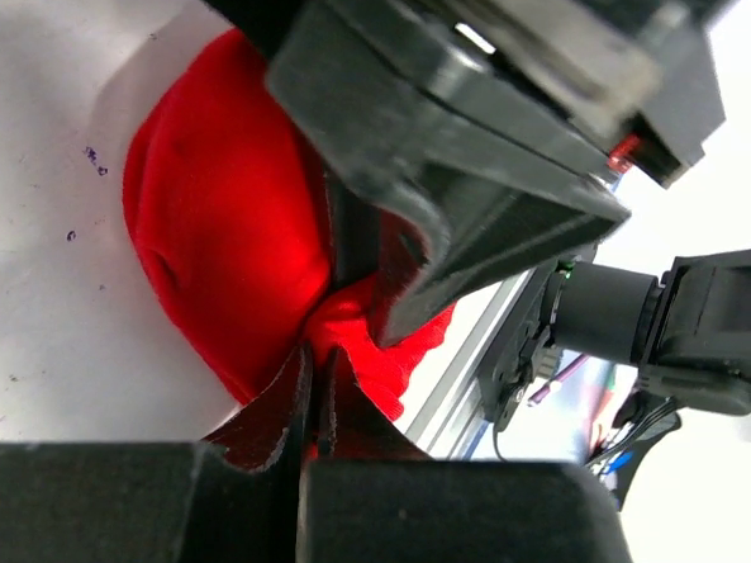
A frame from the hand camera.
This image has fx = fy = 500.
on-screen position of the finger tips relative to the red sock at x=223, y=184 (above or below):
below
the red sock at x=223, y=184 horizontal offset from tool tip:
left: 0.9 inches
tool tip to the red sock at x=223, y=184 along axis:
0.6 inches
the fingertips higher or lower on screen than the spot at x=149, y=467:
higher
